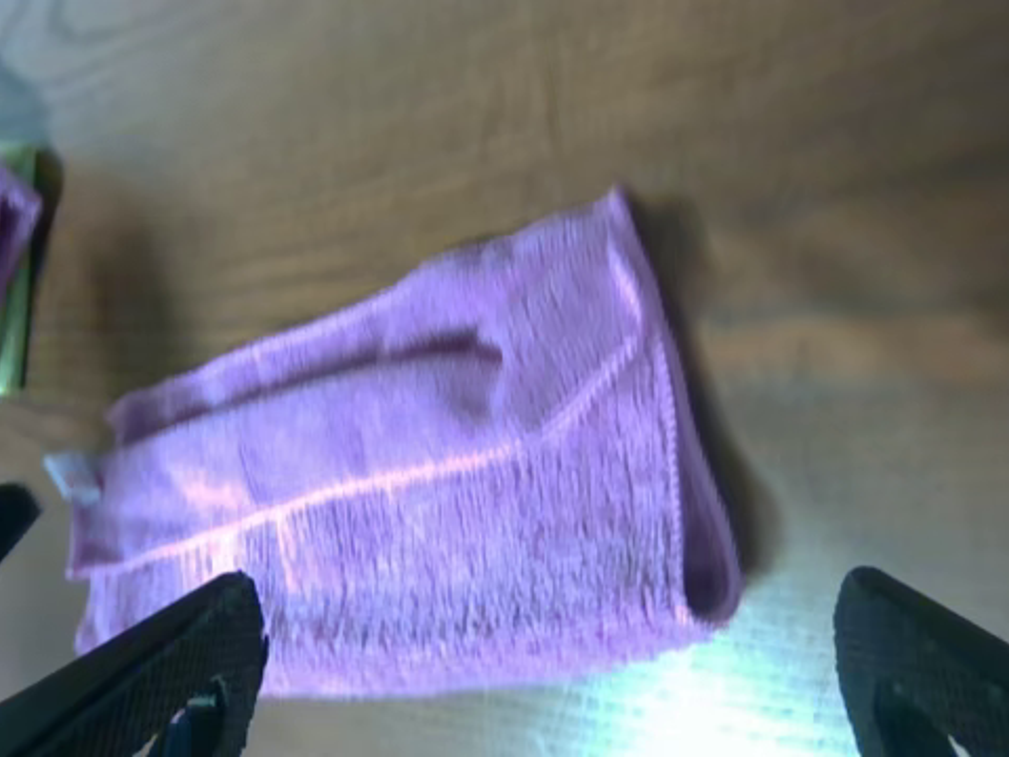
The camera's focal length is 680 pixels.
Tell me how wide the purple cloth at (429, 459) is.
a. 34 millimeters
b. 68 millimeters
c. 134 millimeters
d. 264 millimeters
c
